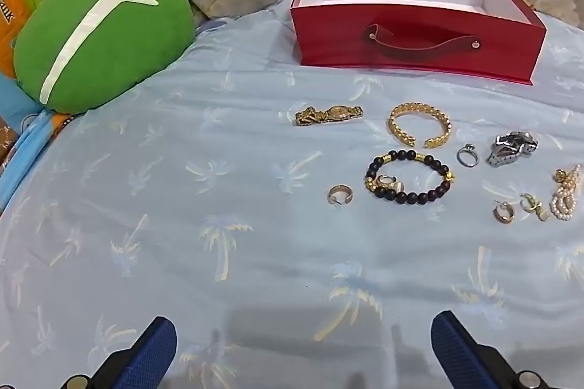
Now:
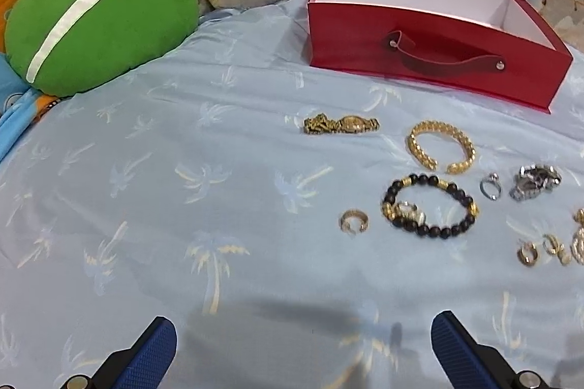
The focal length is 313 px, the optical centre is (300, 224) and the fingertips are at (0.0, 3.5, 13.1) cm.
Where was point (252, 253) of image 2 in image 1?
[254, 228]
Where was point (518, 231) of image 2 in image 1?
[495, 193]
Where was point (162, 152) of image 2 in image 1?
[173, 154]
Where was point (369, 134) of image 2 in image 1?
[354, 120]
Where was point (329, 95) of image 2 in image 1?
[317, 89]
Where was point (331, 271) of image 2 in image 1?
[321, 238]
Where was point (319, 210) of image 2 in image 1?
[310, 188]
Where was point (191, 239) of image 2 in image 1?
[202, 223]
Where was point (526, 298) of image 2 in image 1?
[503, 252]
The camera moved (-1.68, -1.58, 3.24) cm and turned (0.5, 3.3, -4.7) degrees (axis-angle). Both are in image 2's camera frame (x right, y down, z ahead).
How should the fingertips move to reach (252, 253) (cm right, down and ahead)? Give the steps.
Match in image 1: (254, 228)
Lens distortion: small
Corrected for the turn = (254, 228) rotated by (-0.5, -3.3, 4.7) degrees = (235, 226)
Parallax in y = 226 - 253 = -27 px
Pixels from centre = 226 - 224 = 2 px
Depth = (focal length * move down - pixels from centre * move ahead) / parallax = (313 * (-1.58) - 2 * 3.24) / (-27) = (-494.54 - 6.48) / (-27) = -501.02 / (-27) = 18.6 cm
Right of the camera = (x - centre x) * depth / focal length = (252 - 300) * 18.6 / 313 = -2.9 cm
Down from the camera = (y - centre y) * depth / focal length = (253 - 224) * 18.6 / 313 = 1.7 cm
Offset = (right, down, depth) - fingertips = (-2.9, 1.7, 18.6) - (0.0, 3.5, 13.1) = (-2.9, -1.8, 5.5) cm
Is that point where the fingertips would close? no
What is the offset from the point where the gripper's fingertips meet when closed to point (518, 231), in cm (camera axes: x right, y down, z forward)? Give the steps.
Match in image 1: (495, 193)
Lens distortion: too large to triangulate
Depth by eye: about 18.9 cm
Right of the camera: about 16.0 cm
Down from the camera: about 0.5 cm
Offset = (right, down, depth) - fingertips = (16.0, 0.5, 18.9) - (0.0, 3.5, 13.1) = (16.0, -3.0, 5.8) cm
Is that point where the fingertips would close? no
